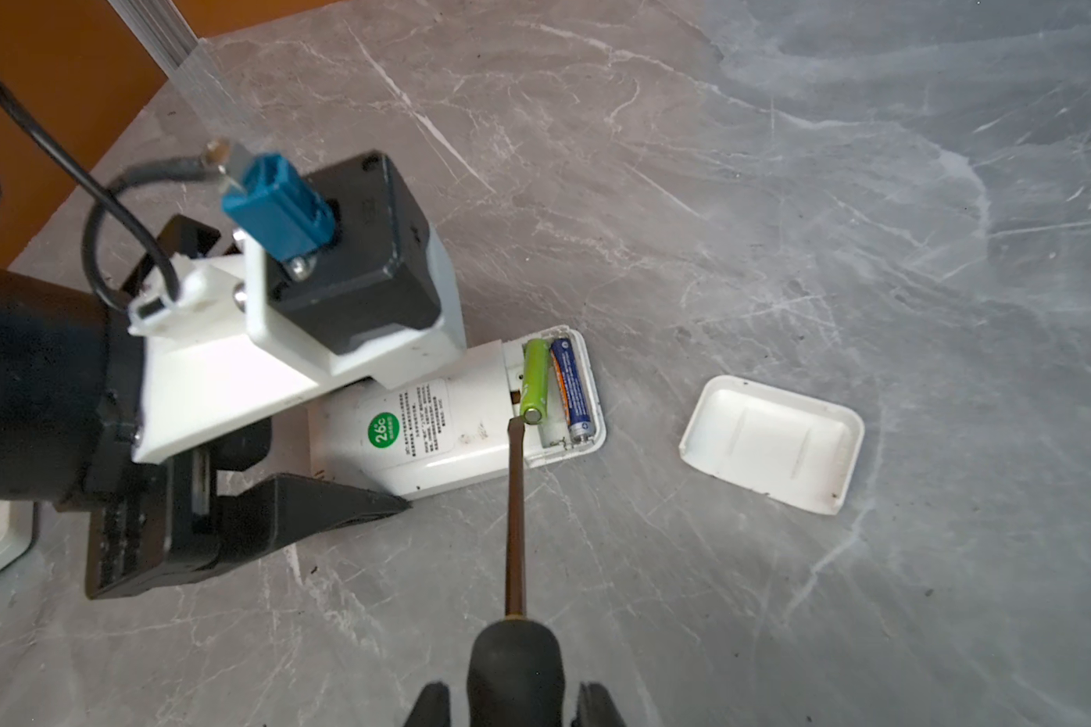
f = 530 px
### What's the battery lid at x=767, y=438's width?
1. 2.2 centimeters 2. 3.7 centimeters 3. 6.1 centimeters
2

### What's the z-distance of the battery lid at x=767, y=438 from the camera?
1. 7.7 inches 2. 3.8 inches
1

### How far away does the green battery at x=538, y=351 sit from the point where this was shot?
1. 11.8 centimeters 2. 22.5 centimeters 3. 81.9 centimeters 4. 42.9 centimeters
2

